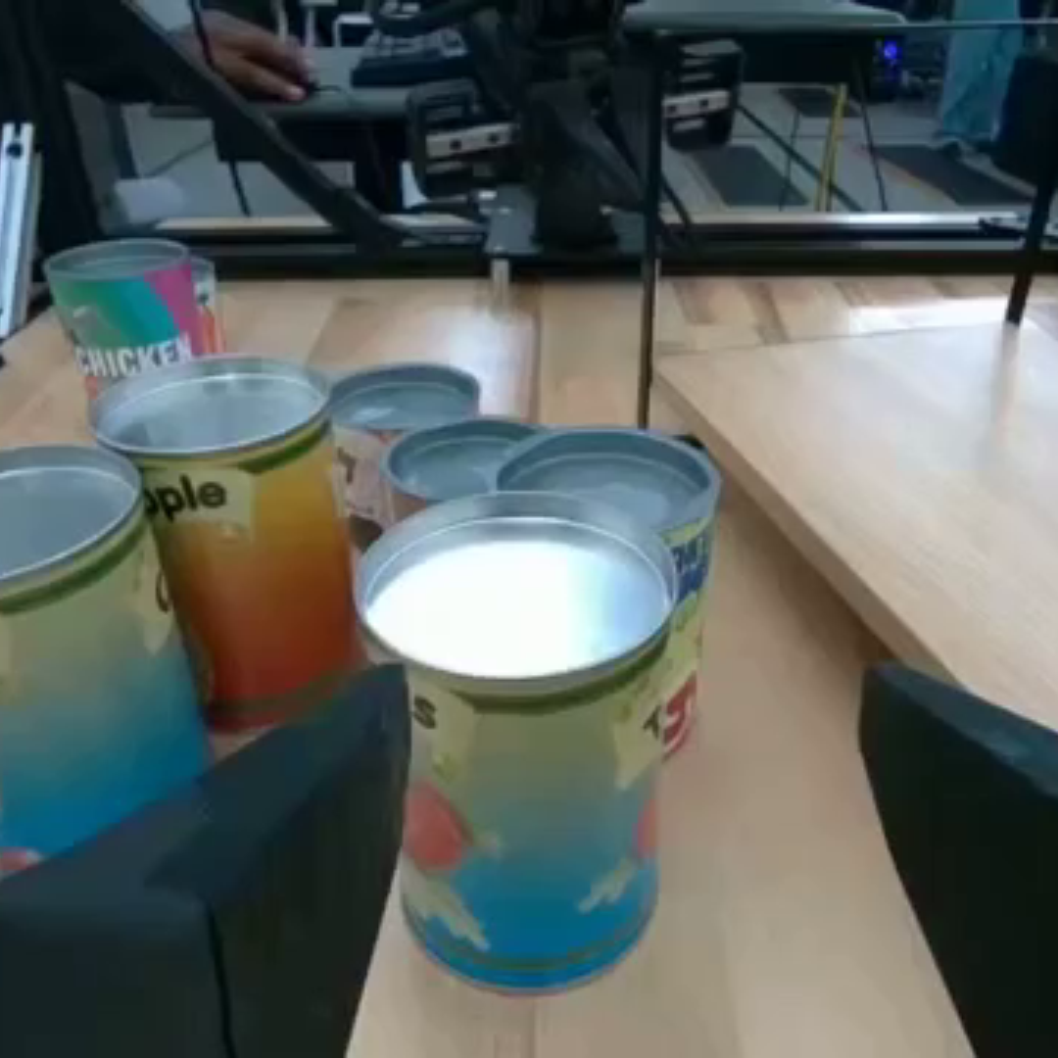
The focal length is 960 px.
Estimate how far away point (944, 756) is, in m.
0.087
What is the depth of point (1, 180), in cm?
59.6
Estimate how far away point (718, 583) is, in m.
0.361
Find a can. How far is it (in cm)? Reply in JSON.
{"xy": [518, 583], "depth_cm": 20.9}
